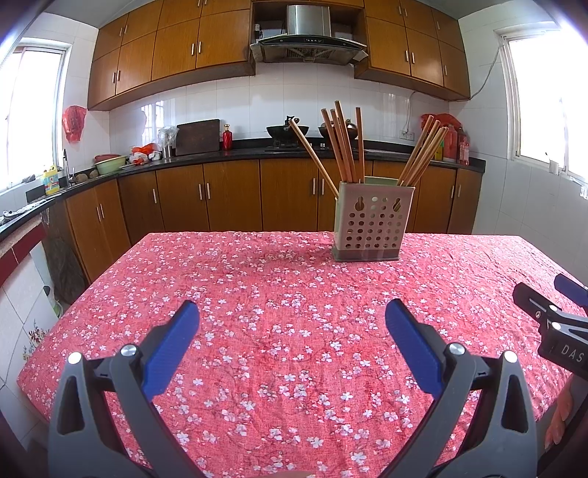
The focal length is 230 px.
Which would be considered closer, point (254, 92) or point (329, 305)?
point (329, 305)

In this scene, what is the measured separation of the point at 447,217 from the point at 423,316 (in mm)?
1788

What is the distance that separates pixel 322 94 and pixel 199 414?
213.2cm

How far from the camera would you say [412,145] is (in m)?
1.884

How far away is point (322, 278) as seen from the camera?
35.4 centimetres

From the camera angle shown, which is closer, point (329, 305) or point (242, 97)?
point (329, 305)

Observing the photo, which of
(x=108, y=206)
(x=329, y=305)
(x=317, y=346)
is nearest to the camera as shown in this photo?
(x=317, y=346)

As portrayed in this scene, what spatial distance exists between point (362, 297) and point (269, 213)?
4.171 ft

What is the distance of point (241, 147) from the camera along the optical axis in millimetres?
1832

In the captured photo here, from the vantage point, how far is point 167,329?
79 mm

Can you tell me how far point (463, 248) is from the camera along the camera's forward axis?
17.55 inches

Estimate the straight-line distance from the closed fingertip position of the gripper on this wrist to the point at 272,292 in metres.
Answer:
0.197

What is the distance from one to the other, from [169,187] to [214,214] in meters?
0.389

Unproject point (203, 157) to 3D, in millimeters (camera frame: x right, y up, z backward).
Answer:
(-606, 555, -1363)

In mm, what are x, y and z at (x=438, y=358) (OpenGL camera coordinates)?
(52, -42, -60)

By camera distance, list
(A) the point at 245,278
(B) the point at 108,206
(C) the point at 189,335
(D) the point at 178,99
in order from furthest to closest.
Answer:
1. (D) the point at 178,99
2. (B) the point at 108,206
3. (A) the point at 245,278
4. (C) the point at 189,335

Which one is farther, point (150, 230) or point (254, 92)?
point (254, 92)

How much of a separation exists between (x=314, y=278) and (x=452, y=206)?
181.7cm

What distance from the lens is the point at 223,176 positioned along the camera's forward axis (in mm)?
1391

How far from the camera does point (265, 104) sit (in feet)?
5.579

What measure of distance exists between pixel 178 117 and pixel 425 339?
227.7cm

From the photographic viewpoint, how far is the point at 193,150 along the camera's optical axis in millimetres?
1739

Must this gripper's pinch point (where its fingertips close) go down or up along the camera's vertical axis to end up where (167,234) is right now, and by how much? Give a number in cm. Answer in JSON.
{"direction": "up", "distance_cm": 4.9}

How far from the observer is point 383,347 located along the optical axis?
22.2 cm

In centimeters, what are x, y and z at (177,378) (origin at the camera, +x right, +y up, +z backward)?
(-11.9, -14.1, -17.7)

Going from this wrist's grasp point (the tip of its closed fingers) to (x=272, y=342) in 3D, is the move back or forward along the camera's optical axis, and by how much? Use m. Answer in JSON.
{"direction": "forward", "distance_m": 0.105}

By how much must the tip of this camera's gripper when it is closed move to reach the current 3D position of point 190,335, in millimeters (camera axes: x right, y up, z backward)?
(-50, -12, 35)
